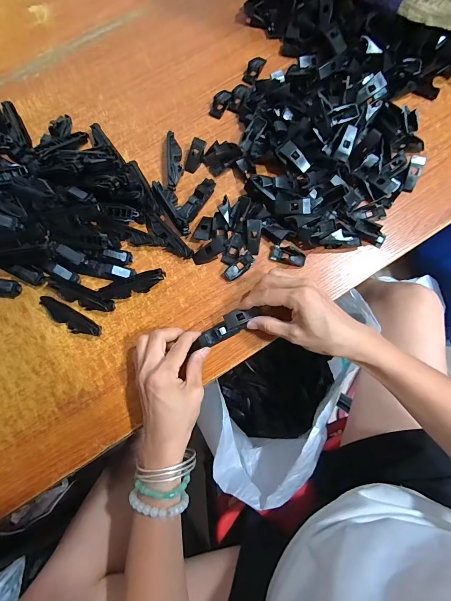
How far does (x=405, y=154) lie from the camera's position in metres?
0.385

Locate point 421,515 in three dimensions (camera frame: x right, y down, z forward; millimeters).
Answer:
(209, 229, 324)

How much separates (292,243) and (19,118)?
397 mm

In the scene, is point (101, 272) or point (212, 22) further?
point (212, 22)

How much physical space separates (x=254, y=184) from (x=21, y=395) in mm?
363

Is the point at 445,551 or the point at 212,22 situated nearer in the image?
the point at 445,551

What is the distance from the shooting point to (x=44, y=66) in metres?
0.431

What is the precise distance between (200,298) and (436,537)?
30.0 centimetres

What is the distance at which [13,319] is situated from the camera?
36.0 cm

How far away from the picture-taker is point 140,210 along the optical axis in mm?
367

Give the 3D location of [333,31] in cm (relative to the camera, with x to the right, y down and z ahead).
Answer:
(13.9, -34.6, 39.2)

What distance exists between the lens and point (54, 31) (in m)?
0.439

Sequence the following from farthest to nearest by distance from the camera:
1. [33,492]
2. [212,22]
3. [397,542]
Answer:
1. [212,22]
2. [33,492]
3. [397,542]

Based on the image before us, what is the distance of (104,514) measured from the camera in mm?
366

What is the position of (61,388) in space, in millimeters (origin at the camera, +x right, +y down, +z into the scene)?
(-186, 100, 344)

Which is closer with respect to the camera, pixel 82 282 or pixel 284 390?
pixel 82 282

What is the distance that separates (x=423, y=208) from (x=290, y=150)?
0.183 m

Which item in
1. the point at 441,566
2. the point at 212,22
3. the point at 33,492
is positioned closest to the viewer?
the point at 441,566

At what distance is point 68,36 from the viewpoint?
0.438 meters

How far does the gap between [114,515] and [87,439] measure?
0.116 m

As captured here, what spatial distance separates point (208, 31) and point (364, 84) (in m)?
0.238

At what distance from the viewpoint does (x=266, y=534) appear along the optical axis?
1.555ft

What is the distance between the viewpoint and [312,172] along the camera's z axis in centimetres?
37.5
